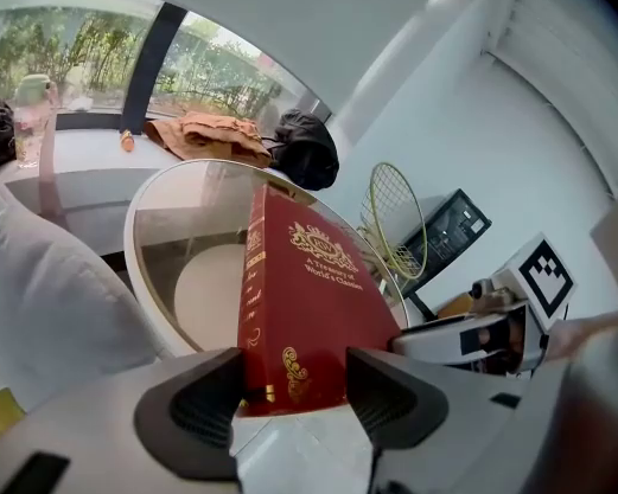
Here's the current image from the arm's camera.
Distance from camera: which is greater, pixel [426, 200] or pixel [288, 353]?
Answer: Pixel [426, 200]
what's the real distance pixel [426, 200] to pixel [448, 210]
Answer in cm. No need to be exact.
Answer: 40 cm
If I'm looking through this camera, how far away is pixel [224, 142]? Answer in cm. No need to be exact.
Answer: 49 cm
